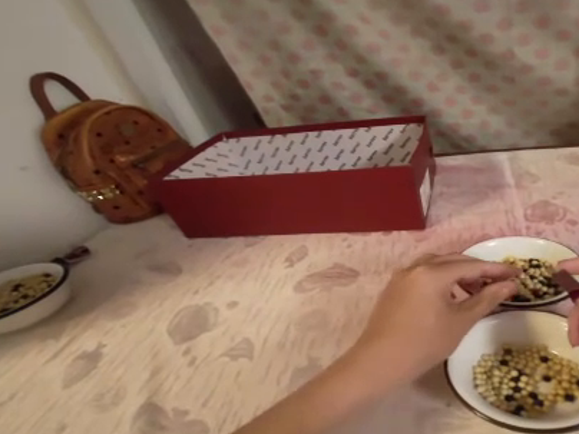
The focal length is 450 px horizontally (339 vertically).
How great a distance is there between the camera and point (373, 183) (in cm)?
51.3

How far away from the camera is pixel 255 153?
0.746 metres

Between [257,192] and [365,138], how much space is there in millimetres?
211

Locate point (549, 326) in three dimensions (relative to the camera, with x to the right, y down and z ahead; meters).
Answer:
(0.191, 0.110, 0.297)

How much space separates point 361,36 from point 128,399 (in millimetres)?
715

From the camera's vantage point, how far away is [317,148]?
70.3 cm

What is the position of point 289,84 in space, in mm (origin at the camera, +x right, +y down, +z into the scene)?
(4, -328, 863)

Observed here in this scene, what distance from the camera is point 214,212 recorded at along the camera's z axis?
0.601m

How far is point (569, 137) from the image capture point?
76.4 cm

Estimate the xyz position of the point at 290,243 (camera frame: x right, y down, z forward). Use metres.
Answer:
(0.004, 0.042, 0.573)

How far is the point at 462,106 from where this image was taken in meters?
0.791

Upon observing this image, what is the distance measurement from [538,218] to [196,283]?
40.0 centimetres

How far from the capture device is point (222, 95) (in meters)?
1.003

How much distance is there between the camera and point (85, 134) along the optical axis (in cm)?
68.5

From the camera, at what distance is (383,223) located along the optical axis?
53.2cm
